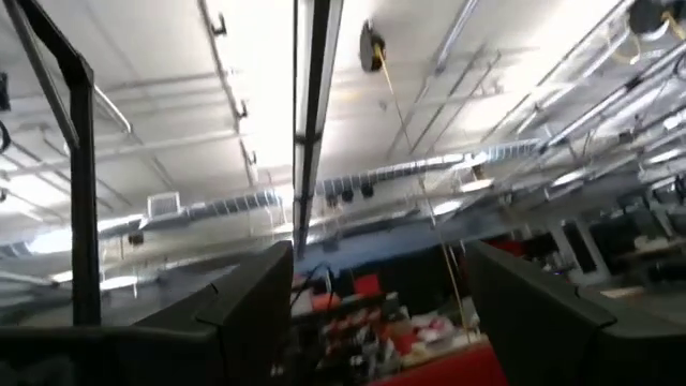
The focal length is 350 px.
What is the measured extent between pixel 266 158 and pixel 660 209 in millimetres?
5872

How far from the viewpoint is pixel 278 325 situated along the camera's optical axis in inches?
3.53

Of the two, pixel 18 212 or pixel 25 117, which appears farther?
pixel 18 212

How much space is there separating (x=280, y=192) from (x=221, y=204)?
67.9 centimetres

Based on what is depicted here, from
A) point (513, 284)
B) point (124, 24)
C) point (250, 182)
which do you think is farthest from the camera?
point (250, 182)

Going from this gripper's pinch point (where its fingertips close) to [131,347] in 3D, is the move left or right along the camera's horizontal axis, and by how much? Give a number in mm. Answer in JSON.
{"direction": "left", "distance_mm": 34}

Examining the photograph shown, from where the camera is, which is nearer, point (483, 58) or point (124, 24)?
point (124, 24)

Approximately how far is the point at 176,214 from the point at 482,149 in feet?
12.611

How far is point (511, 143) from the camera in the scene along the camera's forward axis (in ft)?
15.006

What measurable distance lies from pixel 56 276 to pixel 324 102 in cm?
391.7

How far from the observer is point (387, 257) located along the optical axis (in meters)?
4.888

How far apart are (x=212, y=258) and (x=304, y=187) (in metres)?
2.683

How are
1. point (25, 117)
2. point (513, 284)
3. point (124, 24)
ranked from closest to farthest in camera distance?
point (513, 284), point (124, 24), point (25, 117)

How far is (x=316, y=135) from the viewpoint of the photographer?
229.7cm

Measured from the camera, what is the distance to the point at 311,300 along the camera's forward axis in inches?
89.46

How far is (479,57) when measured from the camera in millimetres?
3145

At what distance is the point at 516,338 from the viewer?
3.10 inches

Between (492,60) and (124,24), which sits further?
(492,60)

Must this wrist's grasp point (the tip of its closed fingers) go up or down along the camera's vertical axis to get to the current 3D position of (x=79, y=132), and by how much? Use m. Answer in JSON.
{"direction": "up", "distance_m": 0.158}

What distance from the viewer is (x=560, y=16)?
287.6 centimetres

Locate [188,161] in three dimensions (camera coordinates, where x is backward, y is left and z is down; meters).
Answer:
(-3.551, 1.603, -0.346)

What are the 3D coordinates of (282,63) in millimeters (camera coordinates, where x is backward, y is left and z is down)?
(-2676, 477, -1015)

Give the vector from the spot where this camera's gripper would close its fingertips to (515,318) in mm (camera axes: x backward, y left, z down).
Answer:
(30, -29, 10)

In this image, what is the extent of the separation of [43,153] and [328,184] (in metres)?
2.733

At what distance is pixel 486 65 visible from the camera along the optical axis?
3.274 metres

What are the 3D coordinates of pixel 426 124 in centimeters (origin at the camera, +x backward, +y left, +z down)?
(-398.8, -94.3, -80.6)

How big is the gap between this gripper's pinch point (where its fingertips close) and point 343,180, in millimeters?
4144
